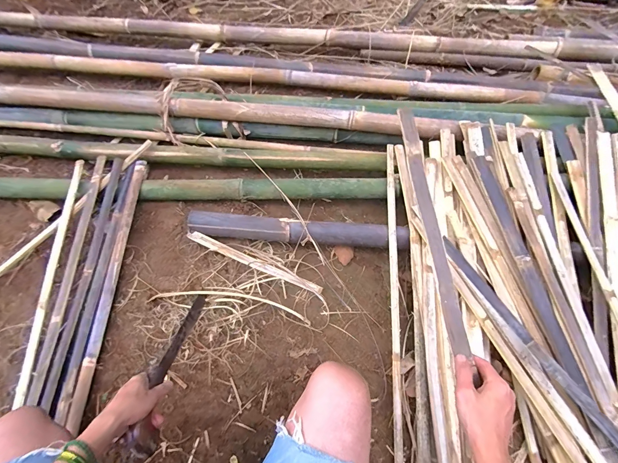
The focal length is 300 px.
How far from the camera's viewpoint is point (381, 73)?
1.183 m

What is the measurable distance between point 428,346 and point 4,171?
1.484 metres

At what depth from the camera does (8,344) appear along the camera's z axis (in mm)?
768

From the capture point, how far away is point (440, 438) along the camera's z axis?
653mm

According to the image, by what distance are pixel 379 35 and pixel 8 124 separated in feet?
4.831

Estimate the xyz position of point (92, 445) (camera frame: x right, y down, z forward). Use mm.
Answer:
(-309, 305, 428)

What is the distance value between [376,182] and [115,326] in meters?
0.829

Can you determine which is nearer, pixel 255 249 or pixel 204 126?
pixel 255 249

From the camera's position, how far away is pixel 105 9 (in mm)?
1586

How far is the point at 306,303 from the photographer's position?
0.831 m

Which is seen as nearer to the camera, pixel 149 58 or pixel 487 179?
pixel 487 179

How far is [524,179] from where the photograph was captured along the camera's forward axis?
0.858 m

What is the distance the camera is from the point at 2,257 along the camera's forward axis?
898mm

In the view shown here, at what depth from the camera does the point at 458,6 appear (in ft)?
4.972

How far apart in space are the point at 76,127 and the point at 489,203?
1365 millimetres

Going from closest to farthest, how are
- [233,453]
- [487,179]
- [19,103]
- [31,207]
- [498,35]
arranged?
[233,453] < [487,179] < [31,207] < [19,103] < [498,35]

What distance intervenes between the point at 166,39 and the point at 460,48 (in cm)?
134.7

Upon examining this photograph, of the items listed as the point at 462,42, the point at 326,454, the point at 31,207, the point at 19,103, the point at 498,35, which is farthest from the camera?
the point at 498,35

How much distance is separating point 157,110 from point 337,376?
1.001m

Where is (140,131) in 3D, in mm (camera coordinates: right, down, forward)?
(-594, -354, 1061)

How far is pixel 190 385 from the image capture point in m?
0.745

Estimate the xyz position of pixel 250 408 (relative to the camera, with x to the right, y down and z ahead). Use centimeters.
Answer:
(-14.1, 42.6, 72.2)

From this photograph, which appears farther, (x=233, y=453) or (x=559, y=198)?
(x=559, y=198)
